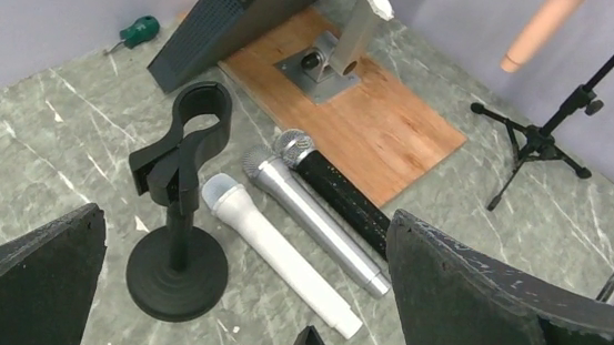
Relative to my gripper, is the small stand @ (177, 267) on the left or the right?
Answer: left
Can you tell how far the small stand @ (177, 267) is from the camera, in centimetres?
Answer: 50.7 cm
